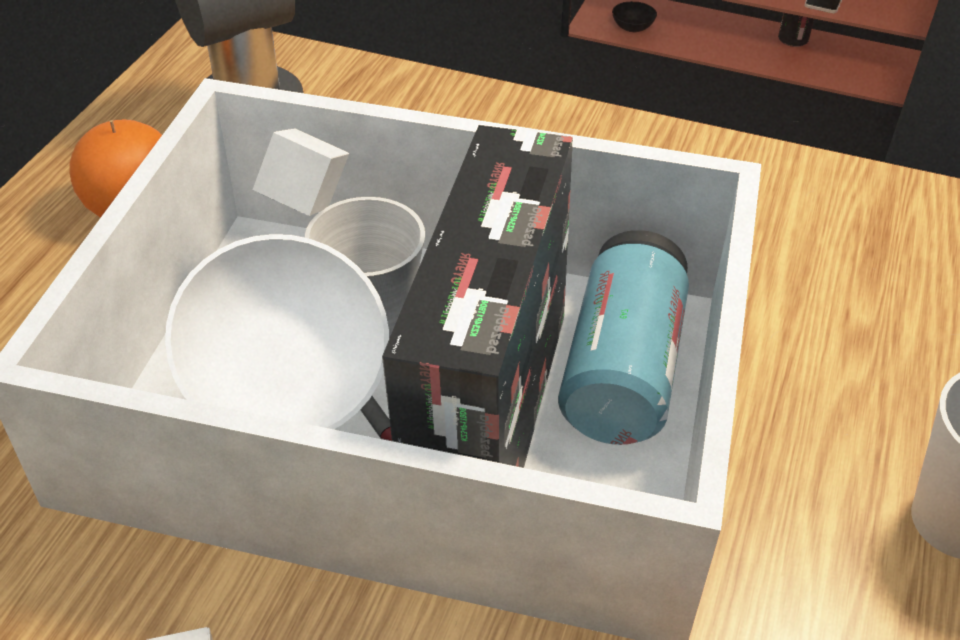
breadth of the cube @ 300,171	2.0 inches
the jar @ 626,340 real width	2.6 inches
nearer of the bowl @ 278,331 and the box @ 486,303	the box
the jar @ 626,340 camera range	27.6 inches
